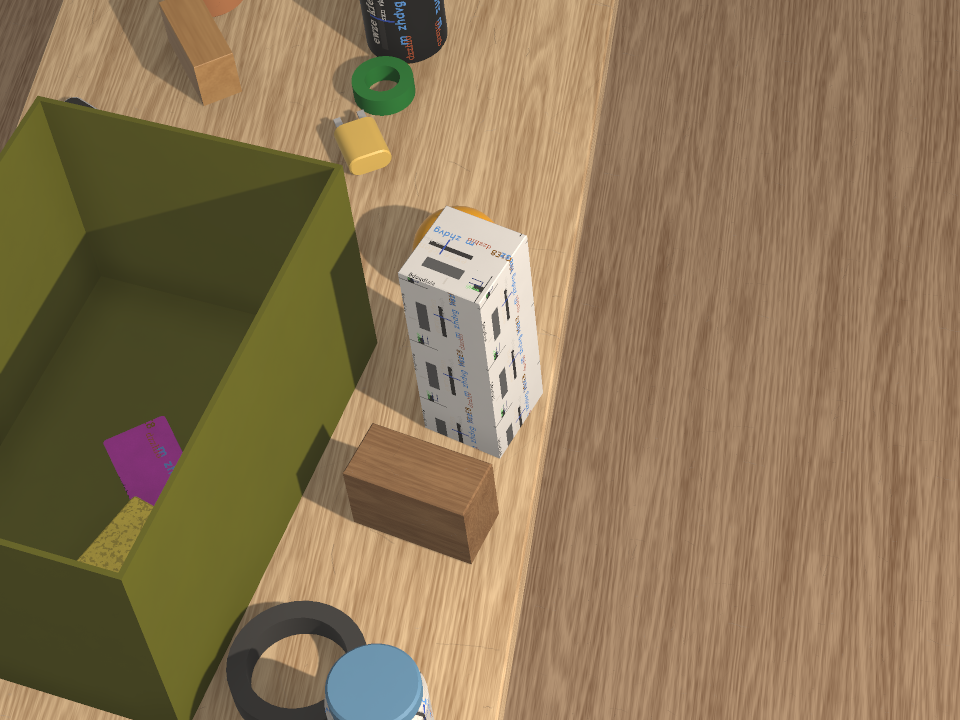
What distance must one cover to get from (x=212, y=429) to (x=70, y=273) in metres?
0.362

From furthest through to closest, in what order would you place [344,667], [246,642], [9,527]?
1. [9,527]
2. [246,642]
3. [344,667]

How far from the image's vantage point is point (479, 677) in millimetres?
1640

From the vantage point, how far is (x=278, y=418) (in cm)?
166.0

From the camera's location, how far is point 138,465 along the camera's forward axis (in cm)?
177.7

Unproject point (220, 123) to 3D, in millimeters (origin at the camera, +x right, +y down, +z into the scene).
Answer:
(-235, -214, 2003)

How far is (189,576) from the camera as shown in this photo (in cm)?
156.7

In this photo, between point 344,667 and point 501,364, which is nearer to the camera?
point 344,667

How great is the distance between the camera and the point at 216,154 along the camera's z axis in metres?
1.701

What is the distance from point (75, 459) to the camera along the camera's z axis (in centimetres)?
178.7

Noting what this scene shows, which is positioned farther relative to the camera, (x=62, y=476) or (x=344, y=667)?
(x=62, y=476)

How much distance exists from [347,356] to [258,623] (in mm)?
240

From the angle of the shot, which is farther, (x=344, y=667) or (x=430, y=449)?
(x=430, y=449)

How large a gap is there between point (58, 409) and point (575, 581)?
847 mm

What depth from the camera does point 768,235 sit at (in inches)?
109.58

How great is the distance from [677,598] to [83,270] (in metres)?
0.893

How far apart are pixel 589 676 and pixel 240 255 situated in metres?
0.826

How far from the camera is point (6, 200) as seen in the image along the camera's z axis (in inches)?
67.56

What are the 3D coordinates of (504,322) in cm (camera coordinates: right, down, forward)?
(1.8, -2.8, 165.7)

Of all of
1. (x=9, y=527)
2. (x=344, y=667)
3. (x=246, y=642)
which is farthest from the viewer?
(x=9, y=527)

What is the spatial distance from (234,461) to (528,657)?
0.920 metres

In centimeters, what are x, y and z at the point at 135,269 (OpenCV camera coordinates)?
(-29.1, -7.6, 187.3)

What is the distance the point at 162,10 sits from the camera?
2.026 metres
